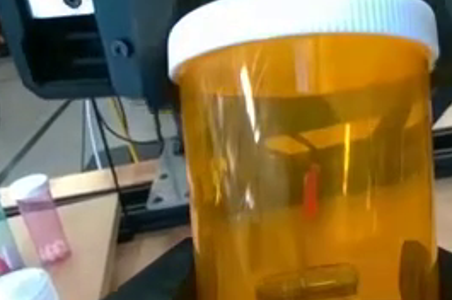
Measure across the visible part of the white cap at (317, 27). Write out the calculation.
Actual size ≈ 4.3 cm
Opposite edges: (170, 34), (436, 22)
Size in pixels = √((436 − 170)² + (34 − 22)²) = 266 px
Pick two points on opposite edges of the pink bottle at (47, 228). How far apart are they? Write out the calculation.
Actual size ≈ 6.5 cm
Opposite edges: (26, 178), (62, 261)
Size in pixels = √((62 − 26)² + (261 − 178)²) = 90 px
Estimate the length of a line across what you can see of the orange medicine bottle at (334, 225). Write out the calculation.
Actual size ≈ 3.7 cm
Opposite edges: (194, 227), (432, 224)
Size in pixels = √((432 − 194)² + (227 − 224)²) = 238 px
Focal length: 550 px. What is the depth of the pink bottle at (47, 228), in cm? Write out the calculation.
Distance from the camera = focal length × actual size / size in pixels = 550 × 6.5 / 90 = 39.7 cm
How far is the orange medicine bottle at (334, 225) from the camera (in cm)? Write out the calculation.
Distance from the camera = focal length × actual size / size in pixels = 550 × 3.7 / 238 = 8.6 cm
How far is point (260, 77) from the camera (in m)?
0.080
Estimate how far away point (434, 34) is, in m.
0.090
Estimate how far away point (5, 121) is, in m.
3.869
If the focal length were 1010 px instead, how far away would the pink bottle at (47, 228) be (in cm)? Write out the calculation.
Distance from the camera = focal length × actual size / size in pixels = 1010 × 6.5 / 90 = 72.9 cm
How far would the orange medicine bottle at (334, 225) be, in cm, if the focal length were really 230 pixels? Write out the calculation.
Distance from the camera = focal length × actual size / size in pixels = 230 × 3.7 / 238 = 3.6 cm
